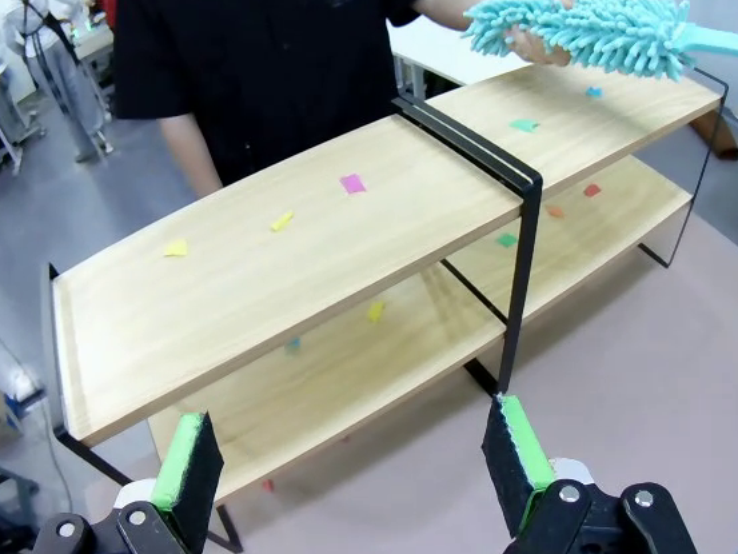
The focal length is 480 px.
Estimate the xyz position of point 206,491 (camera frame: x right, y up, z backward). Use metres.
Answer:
(-0.042, -0.056, -0.113)

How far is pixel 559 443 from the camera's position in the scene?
0.576m

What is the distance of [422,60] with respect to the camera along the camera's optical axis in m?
1.380

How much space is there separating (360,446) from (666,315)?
1.706ft

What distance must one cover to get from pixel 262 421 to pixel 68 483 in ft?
5.375

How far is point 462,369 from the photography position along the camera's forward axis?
67.3 cm

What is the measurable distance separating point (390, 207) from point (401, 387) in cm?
19.2

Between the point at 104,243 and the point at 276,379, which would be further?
the point at 104,243

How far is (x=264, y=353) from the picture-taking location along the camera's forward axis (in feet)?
1.095

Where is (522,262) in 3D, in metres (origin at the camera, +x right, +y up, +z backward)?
(0.143, 0.014, -0.435)

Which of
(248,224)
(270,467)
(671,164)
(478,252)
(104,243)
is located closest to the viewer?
(248,224)

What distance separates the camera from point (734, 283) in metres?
0.692

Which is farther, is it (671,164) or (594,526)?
(671,164)

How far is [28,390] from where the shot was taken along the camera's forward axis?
1864 millimetres

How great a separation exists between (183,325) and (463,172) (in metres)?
0.270

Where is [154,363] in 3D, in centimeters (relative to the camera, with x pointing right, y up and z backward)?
(-15.7, -6.3, -32.6)

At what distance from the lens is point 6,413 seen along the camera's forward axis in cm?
166.5

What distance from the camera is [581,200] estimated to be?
0.643m

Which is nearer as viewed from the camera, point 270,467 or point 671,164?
point 270,467

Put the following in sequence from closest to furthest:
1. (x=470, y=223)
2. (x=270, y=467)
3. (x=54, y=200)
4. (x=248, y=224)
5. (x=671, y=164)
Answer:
(x=470, y=223) → (x=248, y=224) → (x=270, y=467) → (x=671, y=164) → (x=54, y=200)

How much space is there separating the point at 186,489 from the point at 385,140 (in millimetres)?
419

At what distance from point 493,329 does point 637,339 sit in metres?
0.307

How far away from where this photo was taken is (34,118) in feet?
13.826
